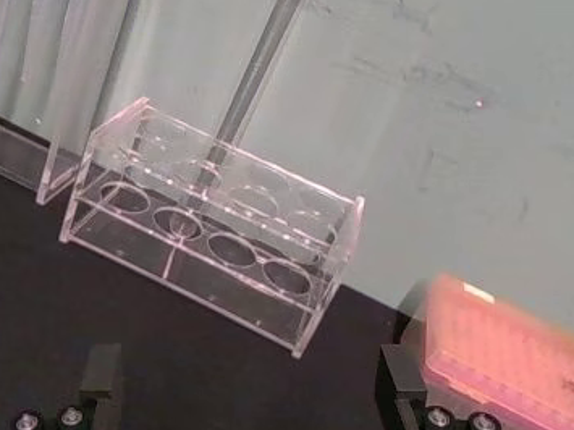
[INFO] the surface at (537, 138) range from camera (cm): 38.4
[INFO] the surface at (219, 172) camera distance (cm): 42.1
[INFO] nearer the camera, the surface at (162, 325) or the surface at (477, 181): surface at (162, 325)
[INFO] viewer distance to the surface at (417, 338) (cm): 37.9
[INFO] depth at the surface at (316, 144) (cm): 41.1
